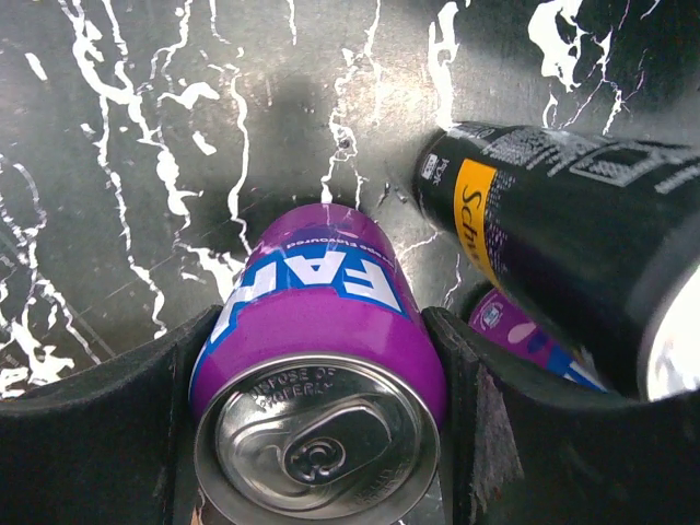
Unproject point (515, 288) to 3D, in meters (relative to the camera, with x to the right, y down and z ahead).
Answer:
(0.047, 0.006, 0.122)

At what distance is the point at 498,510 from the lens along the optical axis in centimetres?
8.2

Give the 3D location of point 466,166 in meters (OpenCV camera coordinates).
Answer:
(0.041, -0.036, 0.154)

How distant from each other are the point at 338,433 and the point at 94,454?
48 mm

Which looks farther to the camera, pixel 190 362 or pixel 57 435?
pixel 190 362

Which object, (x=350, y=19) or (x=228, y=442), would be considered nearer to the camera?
(x=228, y=442)

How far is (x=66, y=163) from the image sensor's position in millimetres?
183

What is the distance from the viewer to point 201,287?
0.209 m

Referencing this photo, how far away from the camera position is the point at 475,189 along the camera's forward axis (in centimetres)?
14.3

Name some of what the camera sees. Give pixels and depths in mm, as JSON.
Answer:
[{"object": "upright purple Fanta can", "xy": [316, 328], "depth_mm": 94}]

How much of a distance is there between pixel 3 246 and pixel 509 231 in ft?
0.699

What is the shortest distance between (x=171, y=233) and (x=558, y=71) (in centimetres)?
19.3

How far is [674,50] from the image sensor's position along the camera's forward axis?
0.198m

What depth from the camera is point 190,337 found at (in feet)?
0.354

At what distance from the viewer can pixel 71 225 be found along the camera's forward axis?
19.2 centimetres

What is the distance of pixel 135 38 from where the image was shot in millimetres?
171

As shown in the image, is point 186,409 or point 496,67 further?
point 496,67

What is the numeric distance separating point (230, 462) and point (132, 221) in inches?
5.49
